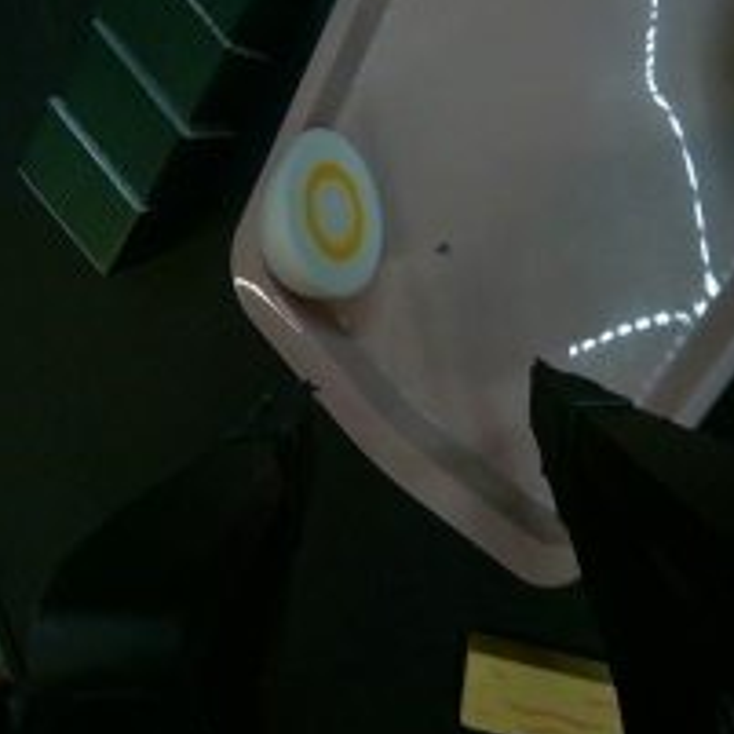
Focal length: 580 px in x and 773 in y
**Question:** I wonder if pixel (556, 177) is further away from the camera than pixel (199, 432).
**Answer:** Nope

**Question:** What's the camera's distance to pixel (545, 34)?
**Answer:** The depth is 17.4 centimetres.

**Question:** Quick one: depth of pixel (27, 377)?
**Answer:** Roughly 24.5 centimetres from the viewpoint.

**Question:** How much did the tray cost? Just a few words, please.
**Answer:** Can't tell from a photo.

**Question:** Depth to the pink plate at (531, 217), please.
**Answer:** The pink plate at (531, 217) sits about 18.6 centimetres away.

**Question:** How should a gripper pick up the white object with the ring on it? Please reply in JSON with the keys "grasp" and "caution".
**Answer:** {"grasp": "Close the fingers gently on opposite sides of its rounded body", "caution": "It sits against the tray's raised rim, so avoid hitting the rim, and its smooth surface may slip"}

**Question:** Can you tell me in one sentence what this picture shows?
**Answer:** A dim view past two dark gripper fingers shows a shiny pale tray holding a white rounded object with a yellow ring, with a green stepped object and a yellow piece with reddish marks nearby on a dark surface.

